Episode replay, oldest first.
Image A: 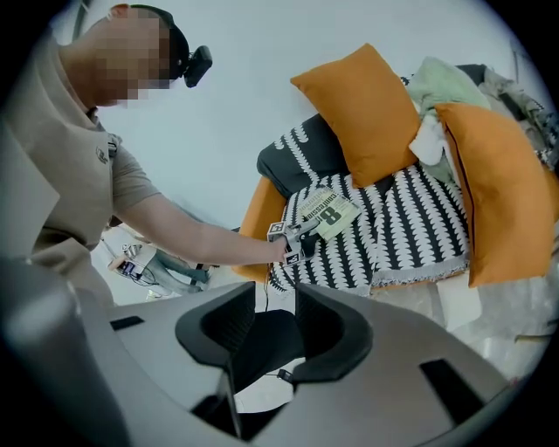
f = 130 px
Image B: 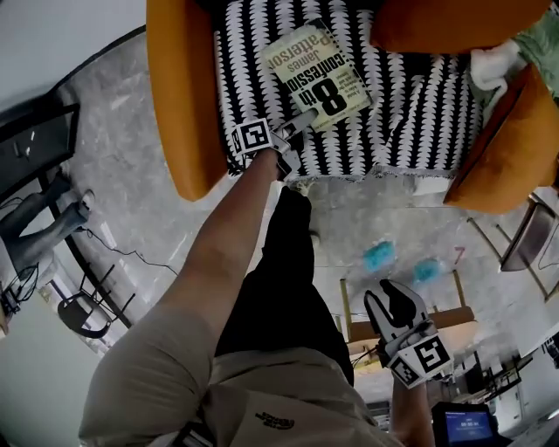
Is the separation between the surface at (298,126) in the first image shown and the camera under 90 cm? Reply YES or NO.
YES.
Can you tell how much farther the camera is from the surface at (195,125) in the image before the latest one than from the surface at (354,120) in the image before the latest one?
28.1 cm.
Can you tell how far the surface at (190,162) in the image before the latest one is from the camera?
84.7 cm.
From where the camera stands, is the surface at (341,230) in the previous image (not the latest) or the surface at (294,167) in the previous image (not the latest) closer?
The surface at (341,230) in the previous image (not the latest).
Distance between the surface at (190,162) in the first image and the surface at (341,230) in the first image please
109.2 cm.
